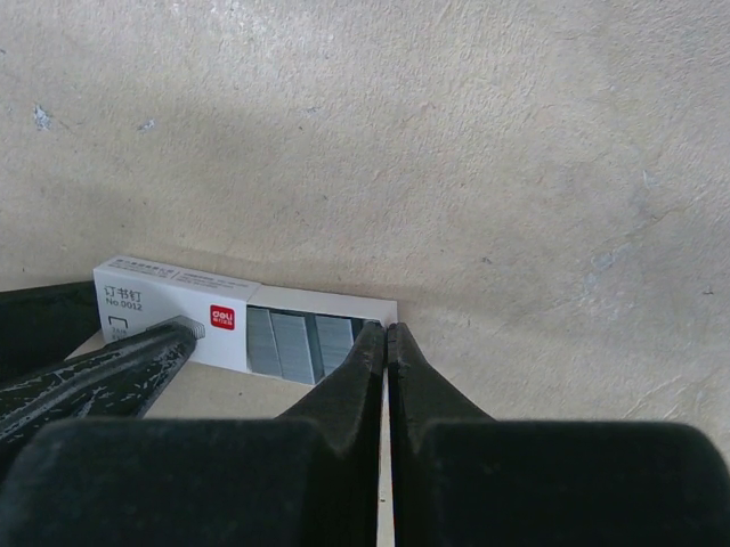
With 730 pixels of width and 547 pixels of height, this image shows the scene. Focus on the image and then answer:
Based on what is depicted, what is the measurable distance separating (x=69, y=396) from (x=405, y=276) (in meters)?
0.102

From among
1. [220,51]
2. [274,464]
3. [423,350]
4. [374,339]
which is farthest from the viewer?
[423,350]

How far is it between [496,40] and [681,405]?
0.449 feet

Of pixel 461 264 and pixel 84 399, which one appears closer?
pixel 84 399

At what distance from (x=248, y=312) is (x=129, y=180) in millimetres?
61

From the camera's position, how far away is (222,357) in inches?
6.74

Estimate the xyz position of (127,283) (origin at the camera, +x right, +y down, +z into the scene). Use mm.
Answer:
(-79, 3, 169)

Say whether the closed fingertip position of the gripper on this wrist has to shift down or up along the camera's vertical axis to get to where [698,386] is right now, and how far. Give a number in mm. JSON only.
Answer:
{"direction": "down", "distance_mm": 21}

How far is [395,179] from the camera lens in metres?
0.153

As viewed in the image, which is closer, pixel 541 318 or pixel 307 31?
pixel 307 31

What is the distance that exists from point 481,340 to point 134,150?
132 millimetres

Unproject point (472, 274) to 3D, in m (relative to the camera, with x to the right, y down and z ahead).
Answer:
(0.035, 0.000, 0.161)

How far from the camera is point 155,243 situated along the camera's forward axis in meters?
0.179

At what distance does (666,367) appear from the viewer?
0.161 meters

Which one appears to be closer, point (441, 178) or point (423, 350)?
point (441, 178)

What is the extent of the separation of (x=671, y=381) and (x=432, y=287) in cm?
8.9

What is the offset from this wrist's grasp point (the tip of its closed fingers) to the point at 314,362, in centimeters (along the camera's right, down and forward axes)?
(-2.3, 1.2, 1.4)

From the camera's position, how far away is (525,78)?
13.5cm

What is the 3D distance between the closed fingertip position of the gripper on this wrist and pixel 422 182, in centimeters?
4.7

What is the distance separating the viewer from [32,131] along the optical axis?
0.169 metres

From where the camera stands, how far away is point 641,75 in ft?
0.423

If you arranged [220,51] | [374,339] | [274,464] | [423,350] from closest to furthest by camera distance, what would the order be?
[274,464], [374,339], [220,51], [423,350]

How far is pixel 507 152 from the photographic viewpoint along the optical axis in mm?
144

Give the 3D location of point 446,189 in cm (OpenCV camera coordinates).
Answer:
(2.5, -2.6, 15.2)

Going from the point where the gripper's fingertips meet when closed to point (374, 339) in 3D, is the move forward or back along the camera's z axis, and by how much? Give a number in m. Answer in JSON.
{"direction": "back", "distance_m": 0.024}

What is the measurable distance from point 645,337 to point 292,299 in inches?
4.63

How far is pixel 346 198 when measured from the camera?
6.25 inches
